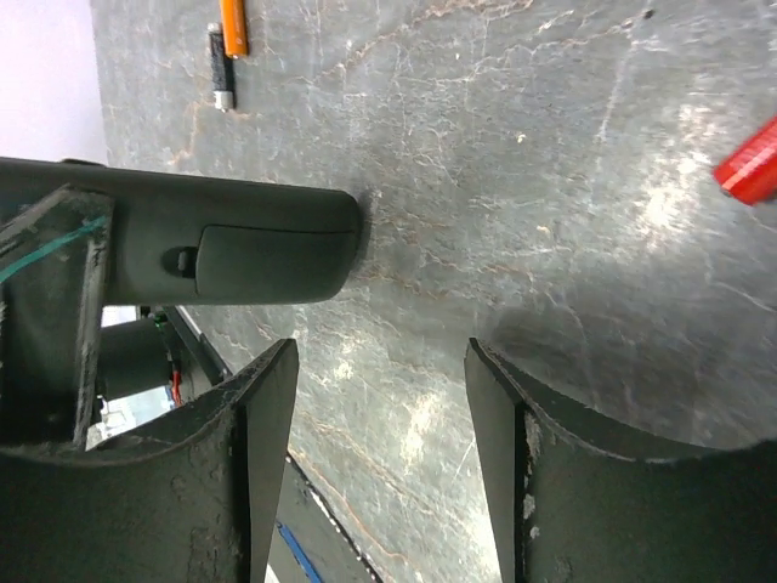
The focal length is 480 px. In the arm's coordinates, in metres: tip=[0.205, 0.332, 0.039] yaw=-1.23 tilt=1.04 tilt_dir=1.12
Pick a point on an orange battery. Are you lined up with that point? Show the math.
Orange battery: at (236, 45)
Going straight down, the gripper lands at: (443, 331)
Offset right in the image ≈ -0.129 m
Offset up in the image ≈ 0.118 m
Image right, in the arm's axes = (cos(yaw), sin(yaw)) = (cos(-1.23), sin(-1.23)) = (0.334, -0.942)
Image up, in the arm's axes = (-sin(yaw), cos(yaw)) = (0.942, 0.334)
Move = offset right * image right + offset up * image up = -0.129 * (0.334, -0.942) + 0.118 * (0.942, 0.334) = (0.068, 0.161) m
Target = tip + move = (0.205, 0.332) + (0.068, 0.161) = (0.273, 0.493) m
Length of the move = sqrt(0.068^2 + 0.161^2) = 0.175 m
Lined up (within 0.02 m)? 0.175 >= 0.02, so no
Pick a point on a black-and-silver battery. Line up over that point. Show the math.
Black-and-silver battery: at (222, 72)
Going straight down, the gripper lands at: (443, 331)
Offset right in the image ≈ -0.150 m
Offset up in the image ≈ 0.109 m
Image right, in the arm's axes = (cos(yaw), sin(yaw)) = (cos(-1.23), sin(-1.23)) = (0.334, -0.942)
Image up, in the arm's axes = (-sin(yaw), cos(yaw)) = (0.942, 0.334)
Move = offset right * image right + offset up * image up = -0.150 * (0.334, -0.942) + 0.109 * (0.942, 0.334) = (0.053, 0.178) m
Target = tip + move = (0.205, 0.332) + (0.053, 0.178) = (0.258, 0.510) m
Length of the move = sqrt(0.053^2 + 0.178^2) = 0.186 m
Lined up already (within 0.02 m)? 0.186 >= 0.02, so no
